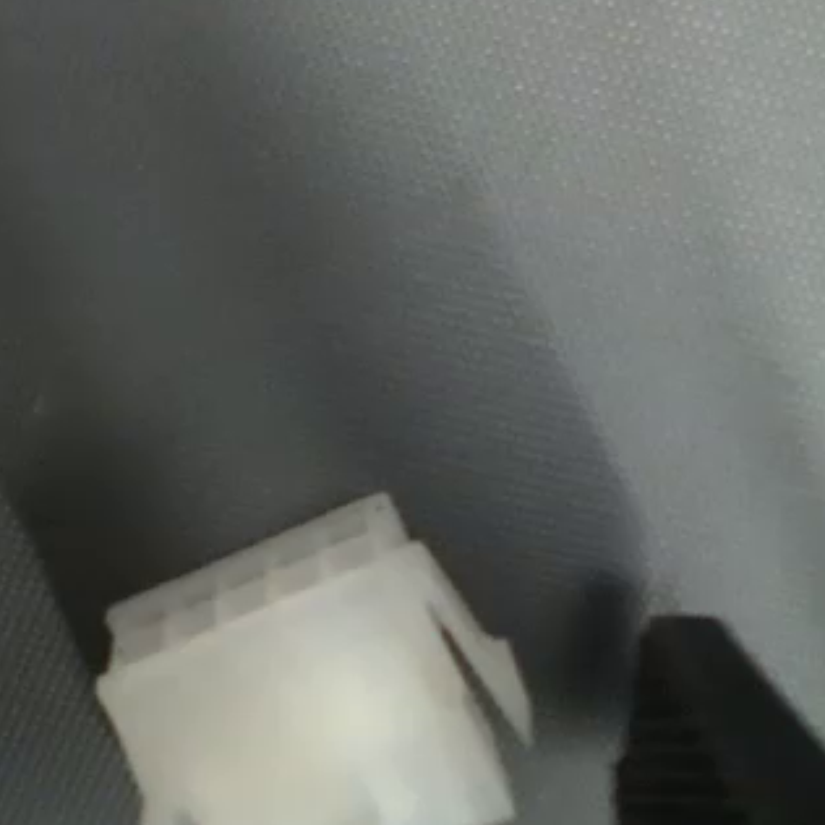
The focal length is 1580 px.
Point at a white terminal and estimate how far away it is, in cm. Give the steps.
Location: (306, 724)
Edge pixels: (137, 784), (492, 636)
Span in the image = √((492 - 137)² + (784 - 636)²) = 385 px
Real span ≈ 2.8 cm
Distance = focal length × real span / span in the image = 1580 × 2.8 / 385 = 11.5 cm
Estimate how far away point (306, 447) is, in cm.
11.7
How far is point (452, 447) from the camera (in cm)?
11.7
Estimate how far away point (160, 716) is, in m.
0.113
